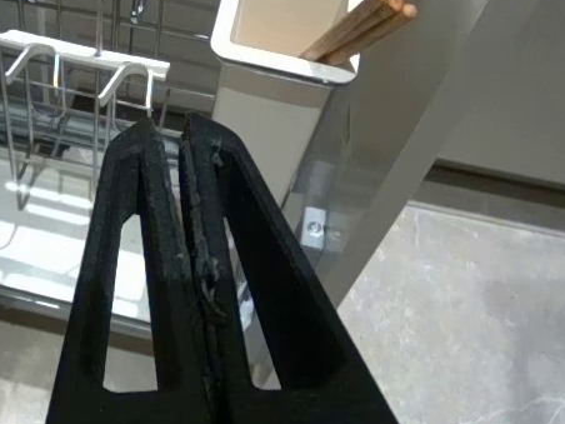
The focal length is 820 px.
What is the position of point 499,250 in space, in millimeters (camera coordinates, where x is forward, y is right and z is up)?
(1080, 258, -47)

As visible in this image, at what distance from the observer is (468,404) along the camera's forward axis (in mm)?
971

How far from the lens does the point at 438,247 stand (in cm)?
106.4

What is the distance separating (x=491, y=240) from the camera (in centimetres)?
108.4

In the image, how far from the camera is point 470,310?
1030 millimetres

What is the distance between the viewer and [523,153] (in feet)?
3.239

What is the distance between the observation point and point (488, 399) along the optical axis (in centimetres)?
97.9

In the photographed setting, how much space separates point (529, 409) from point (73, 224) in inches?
21.69

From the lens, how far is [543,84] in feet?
2.918

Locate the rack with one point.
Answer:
(36,69)

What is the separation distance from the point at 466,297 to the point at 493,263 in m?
0.061

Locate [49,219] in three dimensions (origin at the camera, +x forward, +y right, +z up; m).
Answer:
(0.804, -0.239, -0.008)

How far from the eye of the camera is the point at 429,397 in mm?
966
